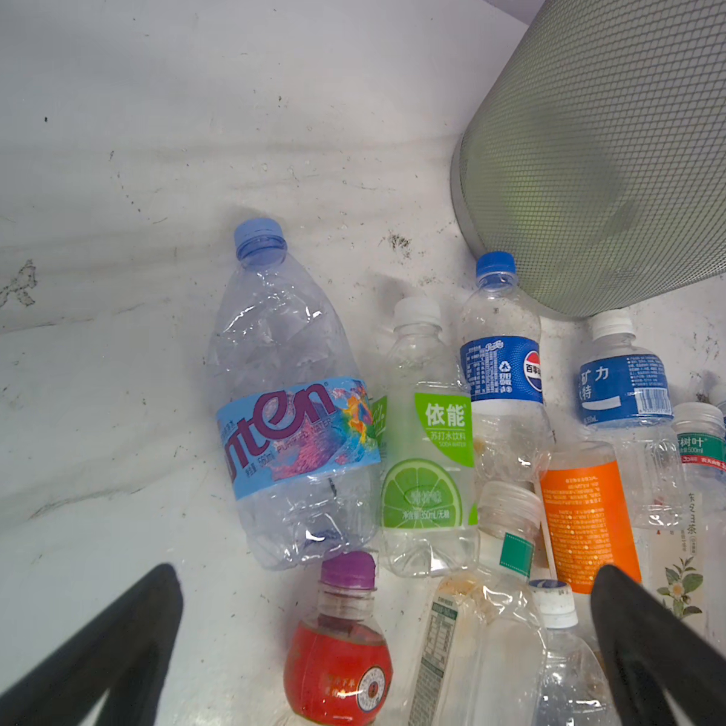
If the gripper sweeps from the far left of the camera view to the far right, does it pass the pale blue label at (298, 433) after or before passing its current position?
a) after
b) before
b)
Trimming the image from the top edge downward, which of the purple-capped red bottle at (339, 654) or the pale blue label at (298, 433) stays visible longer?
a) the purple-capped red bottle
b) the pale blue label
a)
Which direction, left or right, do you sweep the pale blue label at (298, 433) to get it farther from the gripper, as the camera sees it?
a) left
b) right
a)
